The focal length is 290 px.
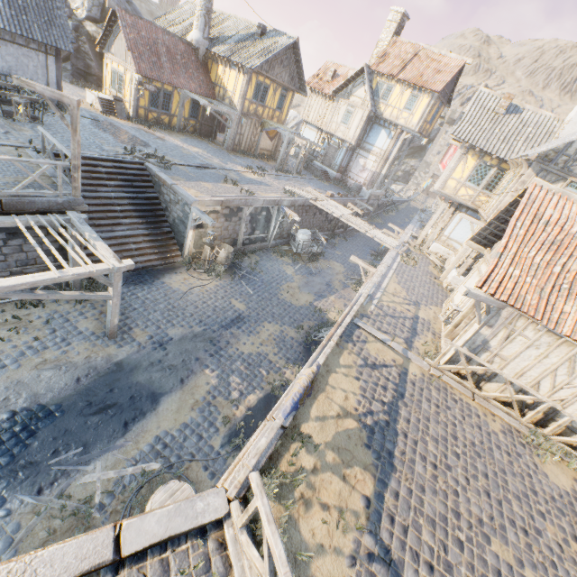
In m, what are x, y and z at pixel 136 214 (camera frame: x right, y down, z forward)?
(-7.15, -3.50, 13.59)

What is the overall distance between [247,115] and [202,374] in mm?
21415

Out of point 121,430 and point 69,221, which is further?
point 69,221

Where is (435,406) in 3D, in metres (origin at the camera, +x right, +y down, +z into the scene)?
(4.07, 3.27, 8.02)

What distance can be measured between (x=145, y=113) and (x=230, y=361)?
64.3ft

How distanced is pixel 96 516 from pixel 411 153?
66.6m

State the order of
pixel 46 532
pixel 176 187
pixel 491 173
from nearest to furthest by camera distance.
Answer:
pixel 46 532 → pixel 176 187 → pixel 491 173

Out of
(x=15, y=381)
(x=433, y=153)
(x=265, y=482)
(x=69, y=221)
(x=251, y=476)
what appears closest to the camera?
(x=251, y=476)

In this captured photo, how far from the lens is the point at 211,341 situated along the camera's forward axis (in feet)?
37.0

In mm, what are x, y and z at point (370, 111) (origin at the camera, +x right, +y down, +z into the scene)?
(7439, -15975, 26016)

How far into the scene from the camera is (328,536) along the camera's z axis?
4582 millimetres

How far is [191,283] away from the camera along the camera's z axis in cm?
1365

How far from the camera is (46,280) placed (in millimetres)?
6949

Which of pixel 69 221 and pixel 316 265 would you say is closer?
pixel 69 221

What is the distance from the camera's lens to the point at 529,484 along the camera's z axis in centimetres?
702

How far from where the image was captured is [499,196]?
1503 centimetres

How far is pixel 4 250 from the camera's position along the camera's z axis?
8945 millimetres

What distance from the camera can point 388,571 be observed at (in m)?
4.51

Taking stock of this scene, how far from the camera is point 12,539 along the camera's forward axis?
5516 millimetres

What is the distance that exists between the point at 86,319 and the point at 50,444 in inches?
169

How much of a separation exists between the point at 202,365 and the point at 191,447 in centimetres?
283

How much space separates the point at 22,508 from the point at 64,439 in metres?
1.41

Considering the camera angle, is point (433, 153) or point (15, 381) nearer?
point (15, 381)
